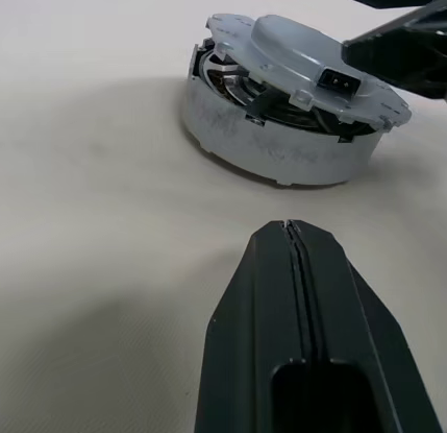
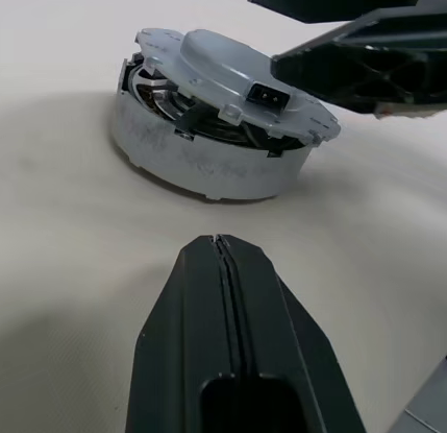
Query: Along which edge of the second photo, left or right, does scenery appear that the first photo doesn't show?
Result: right
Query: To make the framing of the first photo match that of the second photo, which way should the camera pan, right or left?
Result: right
